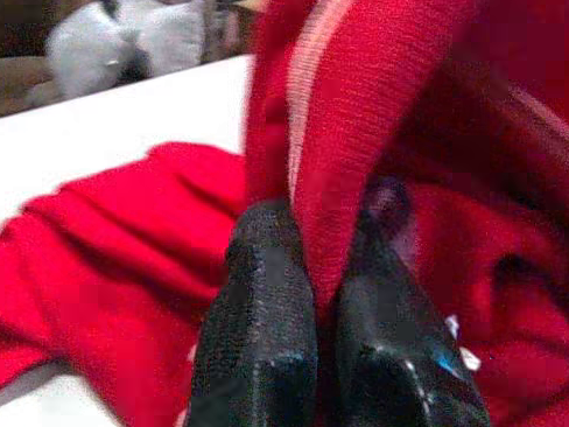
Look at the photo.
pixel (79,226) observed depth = 10.1 in
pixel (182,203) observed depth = 11.5 in
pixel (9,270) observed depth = 9.6 in
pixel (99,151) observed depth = 16.5 in
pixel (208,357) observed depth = 2.4 in
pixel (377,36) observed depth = 2.5 in
